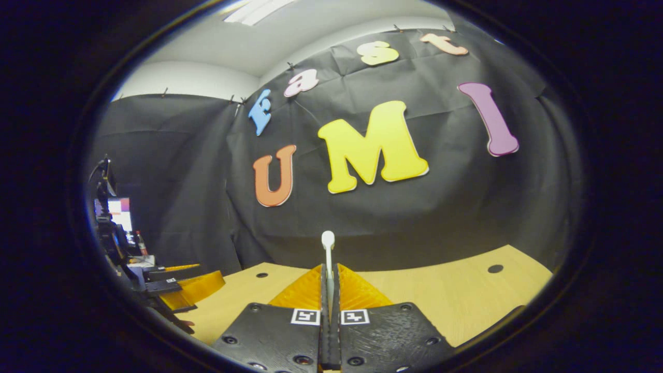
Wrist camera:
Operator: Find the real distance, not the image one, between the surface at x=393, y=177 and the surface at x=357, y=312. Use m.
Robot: Close to 0.476 m.
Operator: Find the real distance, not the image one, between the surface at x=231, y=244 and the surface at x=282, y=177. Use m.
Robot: Close to 0.642 m.
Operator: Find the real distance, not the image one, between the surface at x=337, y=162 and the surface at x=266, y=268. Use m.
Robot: Close to 0.686 m.
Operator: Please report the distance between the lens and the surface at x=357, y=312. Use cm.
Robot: The surface at x=357, y=312 sits about 6.4 cm away.
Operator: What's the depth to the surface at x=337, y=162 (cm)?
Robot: Around 59.5 cm.
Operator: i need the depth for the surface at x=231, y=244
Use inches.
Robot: Maybe 34.8 in.
